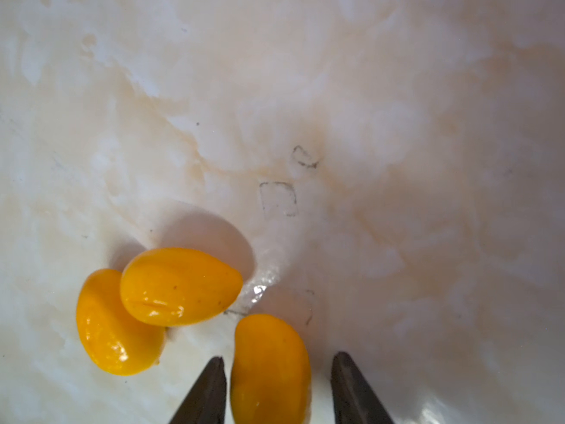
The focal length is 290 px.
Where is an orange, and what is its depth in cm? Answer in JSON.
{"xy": [121, 342], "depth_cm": 9.6}
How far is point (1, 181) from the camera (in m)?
0.13
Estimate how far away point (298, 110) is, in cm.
9.2
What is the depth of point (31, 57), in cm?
12.1
